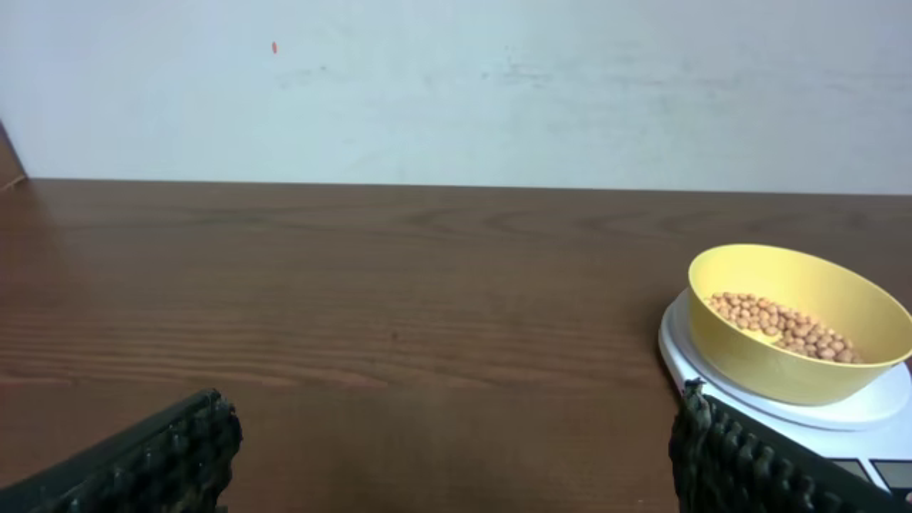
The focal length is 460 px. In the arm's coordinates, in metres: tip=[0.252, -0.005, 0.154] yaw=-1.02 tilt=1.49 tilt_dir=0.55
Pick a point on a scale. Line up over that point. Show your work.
Scale: at (857, 429)
Going straight down, the gripper lands: below the picture
Offset right in the picture: about 0.238 m
Offset up in the picture: about 0.113 m
Picture right, in the arm's axes = (cos(yaw), sin(yaw)) = (cos(-1.02), sin(-1.02)) = (0.523, -0.852)
Picture up, in the arm's axes = (-sin(yaw), cos(yaw)) = (0.852, 0.523)
Move = offset right * picture right + offset up * picture up = 0.238 * (0.523, -0.852) + 0.113 * (0.852, 0.523) = (0.221, -0.144) m
Target = tip + move = (0.252, -0.005) + (0.221, -0.144) = (0.473, -0.149) m
Length of the move = sqrt(0.221^2 + (-0.144)^2) = 0.264 m
Lined up already (within 0.02 m)? 0.264 >= 0.02, so no
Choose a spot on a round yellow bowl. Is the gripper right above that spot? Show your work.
Round yellow bowl: at (784, 275)
Going straight down, the gripper lands: below the picture
Offset right in the picture: about 0.232 m
Offset up in the picture: about 0.205 m
Picture right, in the arm's axes = (cos(yaw), sin(yaw)) = (cos(-1.02), sin(-1.02)) = (0.523, -0.852)
Picture up, in the arm's axes = (-sin(yaw), cos(yaw)) = (0.852, 0.523)
Move = offset right * picture right + offset up * picture up = 0.232 * (0.523, -0.852) + 0.205 * (0.852, 0.523) = (0.296, -0.090) m
Target = tip + move = (0.252, -0.005) + (0.296, -0.090) = (0.548, -0.095) m
Length of the move = sqrt(0.296^2 + (-0.090)^2) = 0.309 m
Lined up (within 0.02 m)? 0.309 >= 0.02, so no
